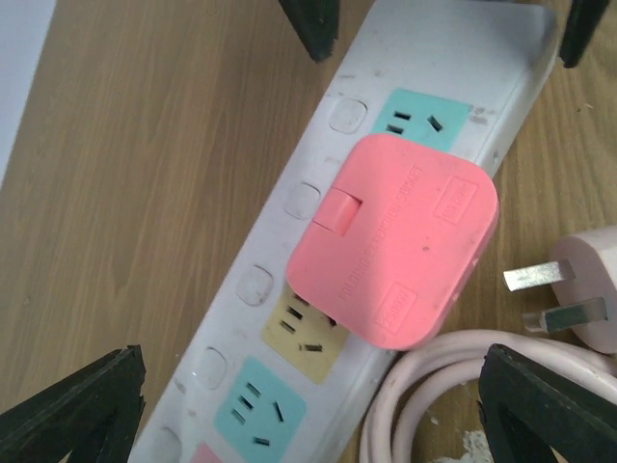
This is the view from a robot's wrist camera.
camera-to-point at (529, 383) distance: 0.075 metres
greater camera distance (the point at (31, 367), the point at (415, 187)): the point at (31, 367)
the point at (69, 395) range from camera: 0.067 metres
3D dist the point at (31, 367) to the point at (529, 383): 0.336 metres
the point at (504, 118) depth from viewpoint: 0.134 metres
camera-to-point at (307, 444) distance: 0.137 metres
